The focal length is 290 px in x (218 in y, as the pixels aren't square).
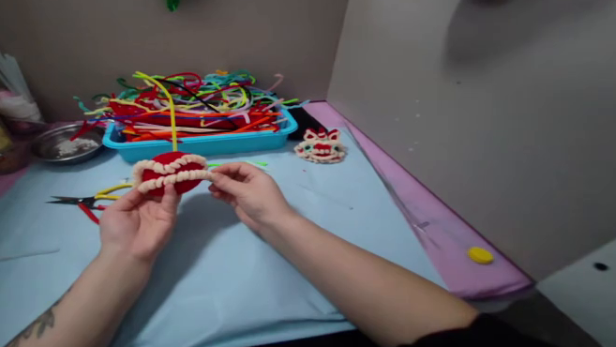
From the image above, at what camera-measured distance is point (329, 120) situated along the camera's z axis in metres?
0.703

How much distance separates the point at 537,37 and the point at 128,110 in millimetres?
582

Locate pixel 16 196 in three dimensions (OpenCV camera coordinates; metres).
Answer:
(-0.476, 0.059, 0.400)

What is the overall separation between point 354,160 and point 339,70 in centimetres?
29.7

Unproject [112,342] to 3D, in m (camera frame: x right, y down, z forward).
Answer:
(-0.195, 0.225, 0.293)

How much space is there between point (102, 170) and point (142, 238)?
11.45 inches

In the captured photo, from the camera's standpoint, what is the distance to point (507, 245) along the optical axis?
0.463 m

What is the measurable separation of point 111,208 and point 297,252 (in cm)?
22.0

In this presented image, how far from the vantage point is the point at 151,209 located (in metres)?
0.343

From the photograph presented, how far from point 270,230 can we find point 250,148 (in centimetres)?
26.0

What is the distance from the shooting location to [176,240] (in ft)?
1.294

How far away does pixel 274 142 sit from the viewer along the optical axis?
585 mm

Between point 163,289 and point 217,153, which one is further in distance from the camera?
point 217,153

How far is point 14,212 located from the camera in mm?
375

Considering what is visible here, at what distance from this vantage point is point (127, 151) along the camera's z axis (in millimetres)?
481

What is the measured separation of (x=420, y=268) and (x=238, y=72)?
22.03 inches

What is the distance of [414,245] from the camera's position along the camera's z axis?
466mm

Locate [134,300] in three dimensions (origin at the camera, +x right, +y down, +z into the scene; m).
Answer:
(-0.173, 0.171, 0.292)

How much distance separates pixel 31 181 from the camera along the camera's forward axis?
0.430m
